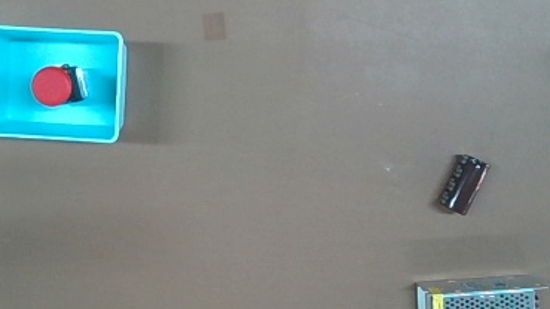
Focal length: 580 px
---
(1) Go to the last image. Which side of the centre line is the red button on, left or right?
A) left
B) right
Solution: A
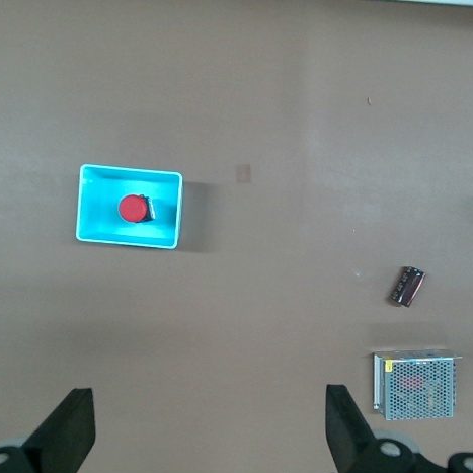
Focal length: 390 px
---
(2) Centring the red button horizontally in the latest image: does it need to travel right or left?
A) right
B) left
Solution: A
